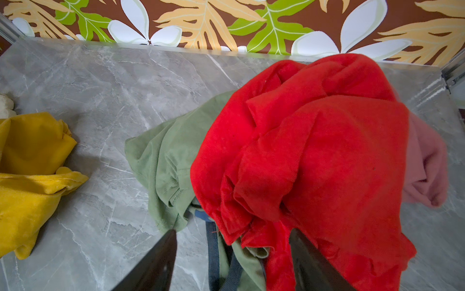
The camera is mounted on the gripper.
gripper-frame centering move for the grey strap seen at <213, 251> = 2.2 cm left, then 12.6 cm down.
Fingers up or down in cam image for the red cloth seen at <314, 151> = Up.
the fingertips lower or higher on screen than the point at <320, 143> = Lower.
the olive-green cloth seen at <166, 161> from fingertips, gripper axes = 8.4 cm left, then 2.8 cm down, then 12.2 cm forward.
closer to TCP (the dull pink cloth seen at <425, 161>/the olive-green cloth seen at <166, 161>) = The olive-green cloth.
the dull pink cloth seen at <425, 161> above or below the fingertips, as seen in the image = Above.
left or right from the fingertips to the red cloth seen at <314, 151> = Right.
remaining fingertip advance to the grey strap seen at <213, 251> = 7.0 cm.
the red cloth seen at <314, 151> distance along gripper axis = 4.2 cm.
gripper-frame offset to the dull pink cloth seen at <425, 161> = 26.1 cm right, then 3.0 cm down, then 12.1 cm forward.
